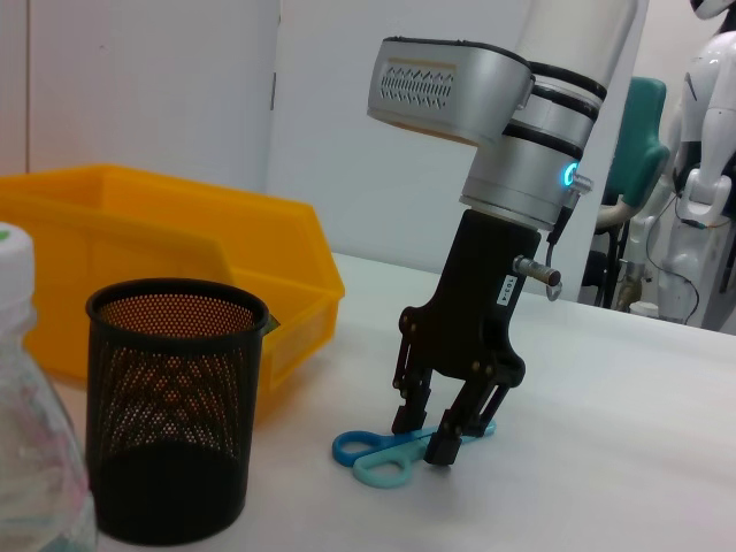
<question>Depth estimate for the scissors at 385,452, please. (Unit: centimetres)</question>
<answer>42.2 cm</answer>
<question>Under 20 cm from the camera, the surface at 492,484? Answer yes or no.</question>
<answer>no</answer>
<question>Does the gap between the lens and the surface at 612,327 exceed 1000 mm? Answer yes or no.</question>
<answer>no</answer>
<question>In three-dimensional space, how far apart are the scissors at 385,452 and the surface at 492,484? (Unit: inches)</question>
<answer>2.6 in</answer>
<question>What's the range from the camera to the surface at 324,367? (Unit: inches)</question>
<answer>21.2 in</answer>
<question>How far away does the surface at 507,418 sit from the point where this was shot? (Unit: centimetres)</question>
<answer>49.5 cm</answer>
